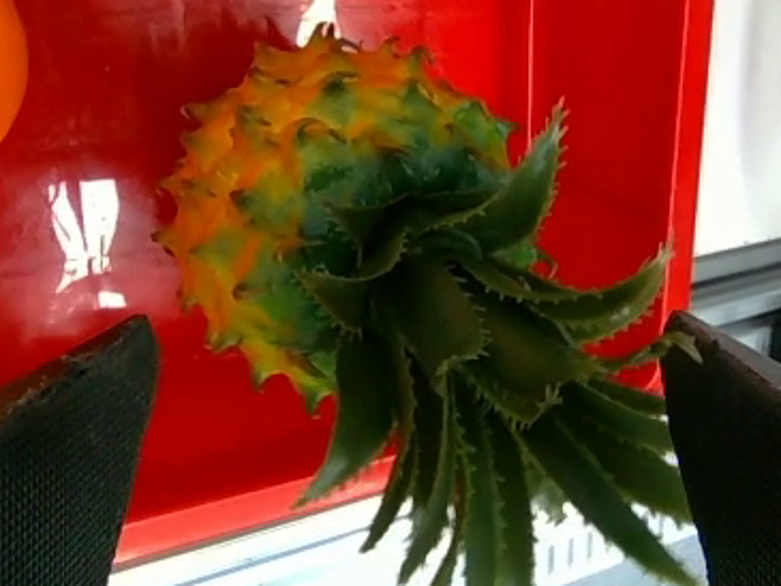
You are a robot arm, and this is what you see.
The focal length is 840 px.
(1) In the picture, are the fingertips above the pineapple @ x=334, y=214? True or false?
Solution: False.
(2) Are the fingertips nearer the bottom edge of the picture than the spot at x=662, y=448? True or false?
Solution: False.
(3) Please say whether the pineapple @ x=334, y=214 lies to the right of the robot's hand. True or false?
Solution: False.
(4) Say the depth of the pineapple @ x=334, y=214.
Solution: 155 millimetres.
